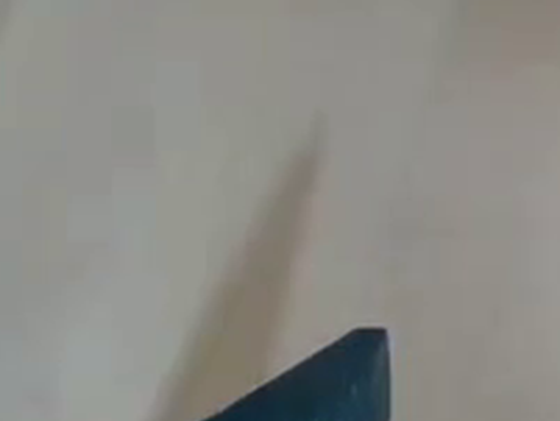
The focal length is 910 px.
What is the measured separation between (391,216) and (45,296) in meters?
0.064

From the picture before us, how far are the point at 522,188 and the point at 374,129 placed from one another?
0.028 meters

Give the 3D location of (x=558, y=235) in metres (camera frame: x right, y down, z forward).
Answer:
(0.045, 0.004, 0.142)

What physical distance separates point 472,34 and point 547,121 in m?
0.021

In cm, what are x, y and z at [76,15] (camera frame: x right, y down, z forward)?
(-3.7, -3.7, 19.0)

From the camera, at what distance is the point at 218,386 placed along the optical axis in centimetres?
16.0

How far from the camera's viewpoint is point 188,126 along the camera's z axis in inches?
6.85

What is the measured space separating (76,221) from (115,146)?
0.050 ft

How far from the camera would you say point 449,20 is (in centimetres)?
15.9

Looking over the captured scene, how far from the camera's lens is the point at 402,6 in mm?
163

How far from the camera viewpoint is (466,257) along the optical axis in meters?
0.148

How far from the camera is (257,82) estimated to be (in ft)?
0.561

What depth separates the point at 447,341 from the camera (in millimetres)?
146

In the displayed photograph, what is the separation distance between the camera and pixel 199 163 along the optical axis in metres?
0.172

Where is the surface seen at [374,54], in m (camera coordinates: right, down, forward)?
(0.017, -0.028, 0.163)

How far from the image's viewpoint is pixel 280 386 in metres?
0.090

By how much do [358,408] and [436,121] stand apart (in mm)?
76
